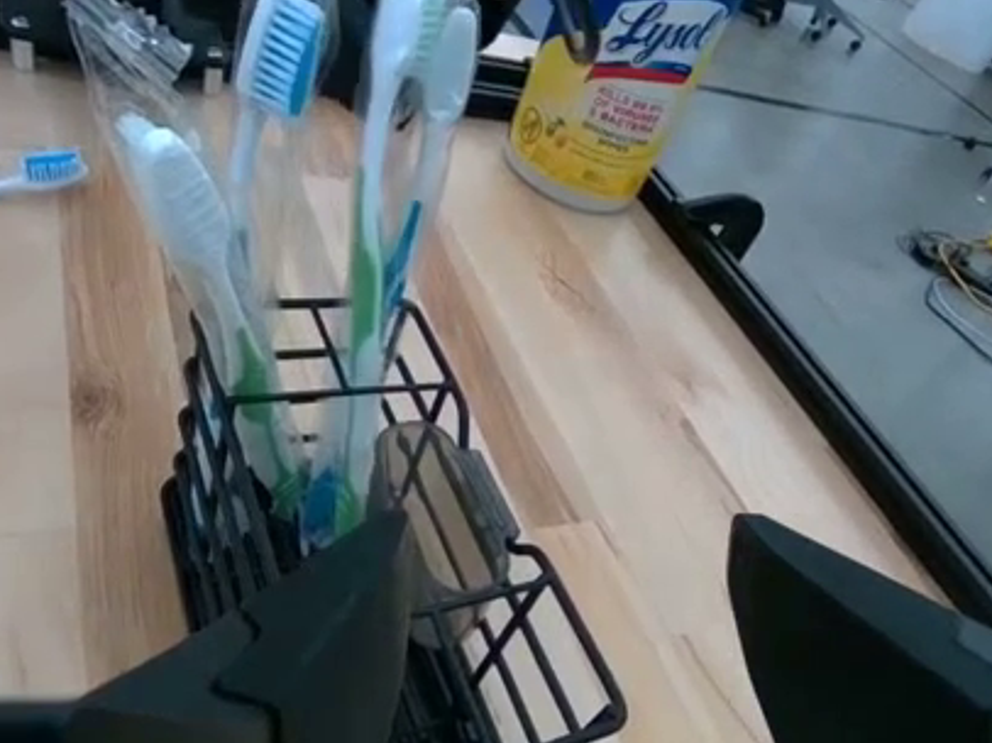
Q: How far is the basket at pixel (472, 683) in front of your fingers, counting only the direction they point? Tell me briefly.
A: 11.5 cm or so.
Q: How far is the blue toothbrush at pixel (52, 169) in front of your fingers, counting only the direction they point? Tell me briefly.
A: 32.2 cm or so.
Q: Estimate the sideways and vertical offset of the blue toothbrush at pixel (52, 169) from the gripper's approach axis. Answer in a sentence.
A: It's 23.8 cm to the left and 2.9 cm up.
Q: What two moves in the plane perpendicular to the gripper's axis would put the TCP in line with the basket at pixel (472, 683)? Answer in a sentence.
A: Aligning the claw with the basket at pixel (472, 683) in the end effector's frame takes 1.8 cm to the left and 11.9 cm down.
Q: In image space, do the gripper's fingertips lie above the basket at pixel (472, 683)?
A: Yes.
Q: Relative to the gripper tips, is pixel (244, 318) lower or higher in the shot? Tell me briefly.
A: Pixel (244, 318) is higher in the shot.
